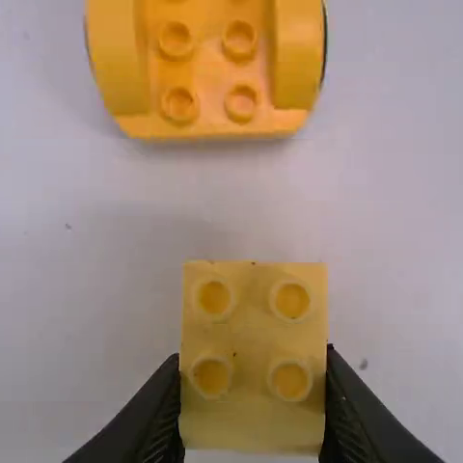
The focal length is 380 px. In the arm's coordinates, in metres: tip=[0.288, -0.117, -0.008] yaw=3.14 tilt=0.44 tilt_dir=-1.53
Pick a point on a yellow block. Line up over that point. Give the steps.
Yellow block: at (253, 358)
Spot straight below the gripper: (253, 371)
Offset right in the picture ≈ 0.001 m
Offset up in the picture ≈ 0.007 m
Picture right, in the arm's axes = (cos(yaw), sin(yaw)) = (cos(3.14), sin(3.14)) = (-1.000, 0.002)
Picture up, in the arm's axes = (-sin(yaw), cos(yaw)) = (-0.002, -1.000)
Move = offset right · picture right + offset up · picture up = 0.001 · (-1.000, 0.002) + 0.007 · (-0.002, -1.000) = (-0.001, -0.007) m
New position = tip + move = (0.288, -0.117) + (-0.001, -0.007) = (0.287, -0.124) m
Distance to move = √((-0.001)² + (-0.007)²) = 0.007 m
Already lined up (within 0.02 m)? 0.007 < 0.02, so yes
